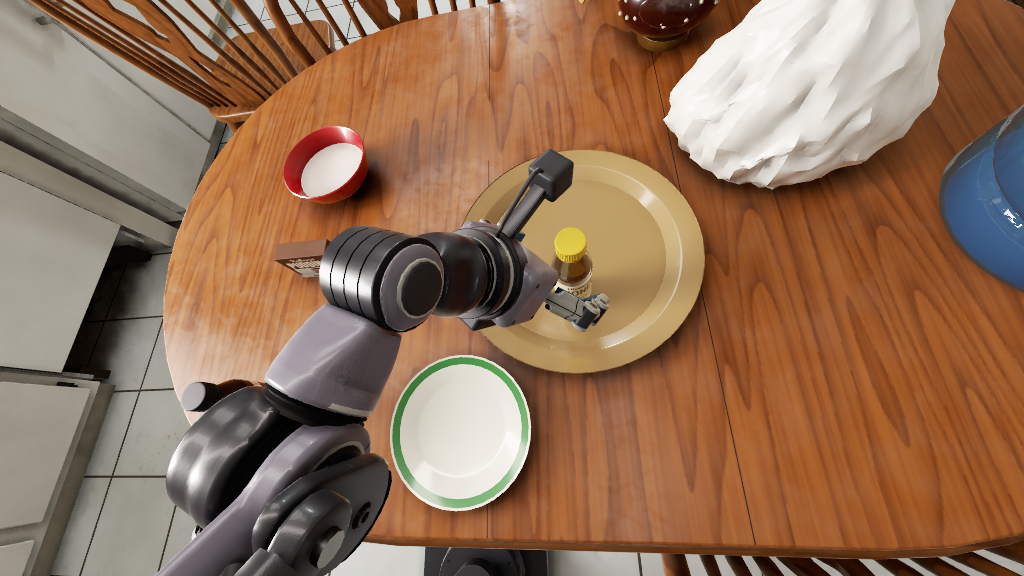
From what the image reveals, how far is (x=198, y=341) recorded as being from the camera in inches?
24.58

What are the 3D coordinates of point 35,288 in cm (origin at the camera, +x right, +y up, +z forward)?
(-161.2, -0.2, 126.9)

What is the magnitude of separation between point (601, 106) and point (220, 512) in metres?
0.704

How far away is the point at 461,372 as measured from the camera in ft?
1.710

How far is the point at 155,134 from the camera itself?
1578mm

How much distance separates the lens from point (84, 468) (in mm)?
1413

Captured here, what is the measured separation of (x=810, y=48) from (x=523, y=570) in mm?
1229

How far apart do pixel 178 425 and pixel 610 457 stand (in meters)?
1.710

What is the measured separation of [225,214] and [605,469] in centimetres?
79.6

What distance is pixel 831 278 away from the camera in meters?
0.492

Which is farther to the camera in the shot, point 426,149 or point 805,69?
point 426,149

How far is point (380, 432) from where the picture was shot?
521mm

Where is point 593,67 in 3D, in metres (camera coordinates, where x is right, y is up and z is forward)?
(0.150, 0.405, 0.689)

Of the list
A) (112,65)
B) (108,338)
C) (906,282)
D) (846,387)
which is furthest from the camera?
(108,338)

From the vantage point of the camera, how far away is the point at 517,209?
0.268 meters

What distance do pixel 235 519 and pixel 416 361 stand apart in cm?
41.6

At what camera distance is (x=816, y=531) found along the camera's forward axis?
15.94 inches

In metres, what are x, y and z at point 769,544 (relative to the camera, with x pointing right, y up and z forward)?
(0.280, -0.279, 0.408)

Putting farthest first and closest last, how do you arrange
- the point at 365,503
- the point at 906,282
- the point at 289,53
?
the point at 289,53, the point at 906,282, the point at 365,503

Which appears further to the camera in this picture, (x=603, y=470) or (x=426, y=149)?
(x=426, y=149)

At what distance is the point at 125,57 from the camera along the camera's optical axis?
3.573ft

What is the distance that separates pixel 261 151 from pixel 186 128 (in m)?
1.439

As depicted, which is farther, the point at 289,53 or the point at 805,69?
the point at 289,53
